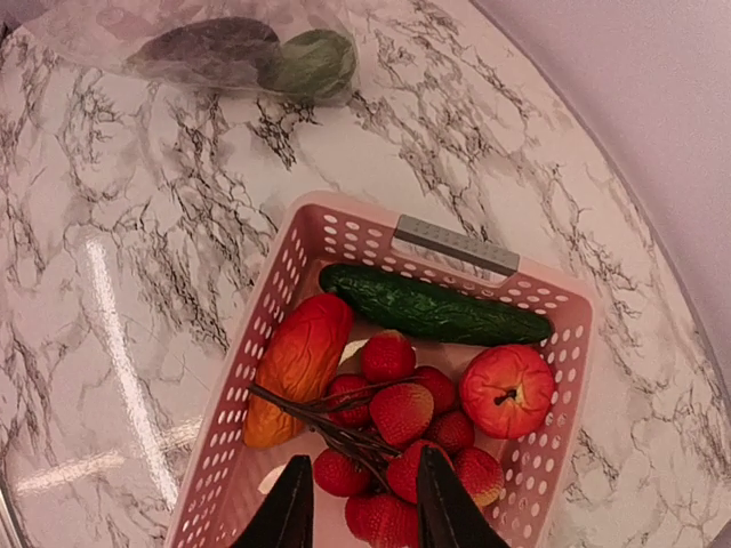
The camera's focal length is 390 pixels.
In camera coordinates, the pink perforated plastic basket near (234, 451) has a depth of 24.4cm.
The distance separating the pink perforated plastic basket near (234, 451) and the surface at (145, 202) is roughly 23.0cm.
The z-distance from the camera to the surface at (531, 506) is 19.9cm.
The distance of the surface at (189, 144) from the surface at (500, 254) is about 29.6cm.
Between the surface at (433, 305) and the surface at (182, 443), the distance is 21.5cm.
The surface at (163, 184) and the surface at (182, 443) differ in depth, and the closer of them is the surface at (182, 443).
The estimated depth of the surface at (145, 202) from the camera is 32.2cm.
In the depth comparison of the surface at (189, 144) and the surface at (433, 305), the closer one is the surface at (433, 305).
